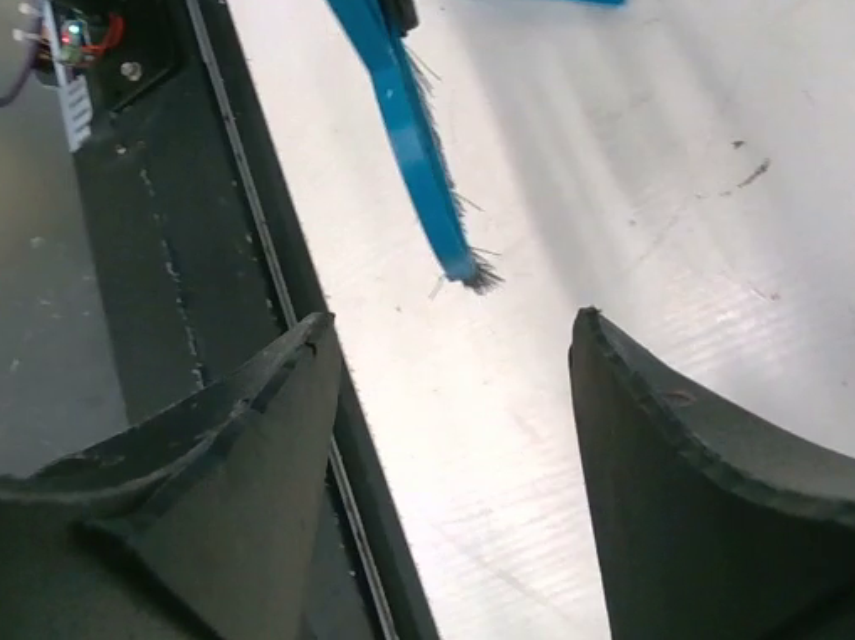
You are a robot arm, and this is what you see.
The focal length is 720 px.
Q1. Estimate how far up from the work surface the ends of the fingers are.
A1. 20.8 centimeters

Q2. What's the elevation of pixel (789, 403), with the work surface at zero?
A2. 0.0 centimeters

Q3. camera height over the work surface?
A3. 34.3 centimeters

